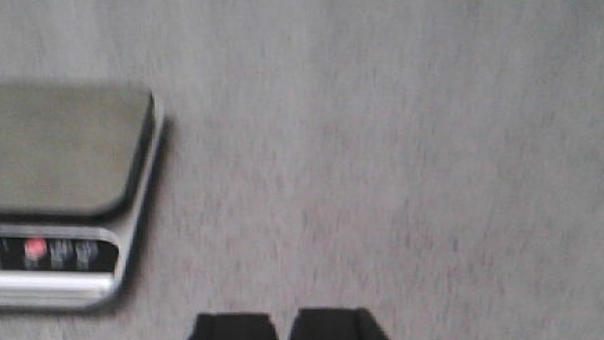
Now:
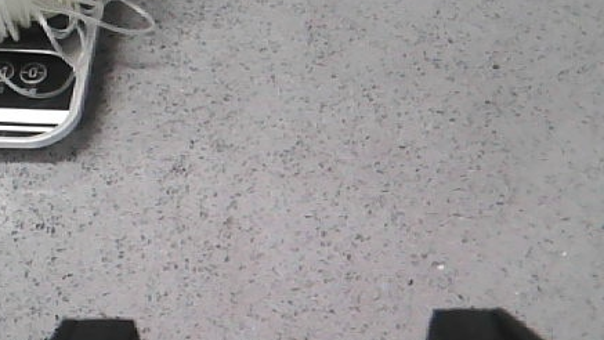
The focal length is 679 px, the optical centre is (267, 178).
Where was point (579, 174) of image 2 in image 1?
[527, 329]
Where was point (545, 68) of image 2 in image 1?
[495, 245]
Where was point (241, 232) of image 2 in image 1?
out of view
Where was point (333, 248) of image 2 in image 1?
out of view
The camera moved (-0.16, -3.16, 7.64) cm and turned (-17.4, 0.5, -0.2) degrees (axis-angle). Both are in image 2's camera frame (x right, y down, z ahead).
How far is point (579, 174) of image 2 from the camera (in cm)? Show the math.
In image 1: (527, 329)
Lens distortion: small
Without the rotation = (527, 329) rotated by (17.4, -0.5, 0.2) degrees = (515, 121)
Disparity in x = 515 − 579 = -64 px
Pixels from centre = 515 − 267 = 248 px
Depth = (focal length × move right − pixels from centre × move ahead) / disparity = (679 × (-0.16) − 248 × 7.64) / (-64) = (-108.64 − 1894.72) / (-64) = -2003.36 / (-64) = 31.3 cm
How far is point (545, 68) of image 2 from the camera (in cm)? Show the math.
In image 1: (495, 245)
Lens distortion: small
Without the rotation = (495, 245) rotated by (17.4, -0.5, 0.2) degrees = (492, 38)
Disparity in x = 492 − 545 = -53 px
Pixels from centre = 492 − 267 = 225 px
Depth = (focal length × move right − pixels from centre × move ahead) / disparity = (679 × (-0.16) − 225 × 7.64) / (-53) = (-108.64 − 1719) / (-53) = -1827.64 / (-53) = 34.5 cm
